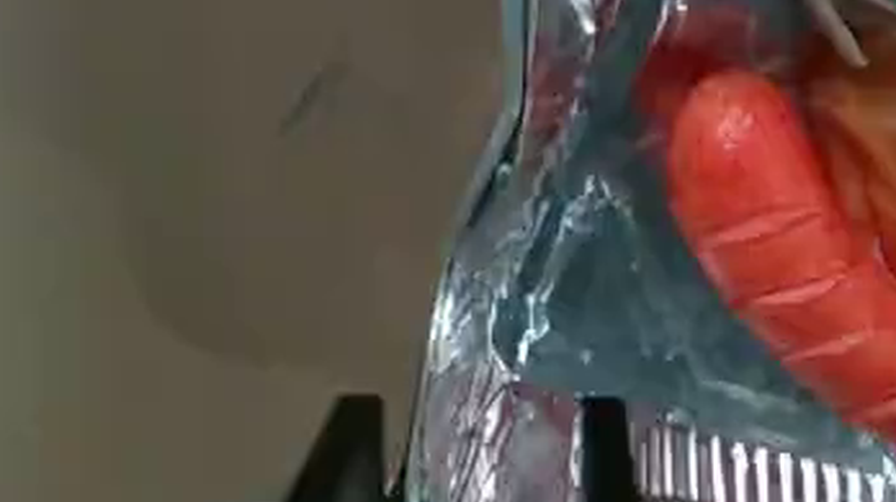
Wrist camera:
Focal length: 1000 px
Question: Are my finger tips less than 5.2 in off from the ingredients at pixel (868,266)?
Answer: Yes

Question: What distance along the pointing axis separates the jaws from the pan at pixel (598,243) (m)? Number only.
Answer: 0.031

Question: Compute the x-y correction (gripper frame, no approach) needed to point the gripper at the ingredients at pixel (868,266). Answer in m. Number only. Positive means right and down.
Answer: (0.068, -0.022)

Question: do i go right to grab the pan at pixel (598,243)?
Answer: Yes

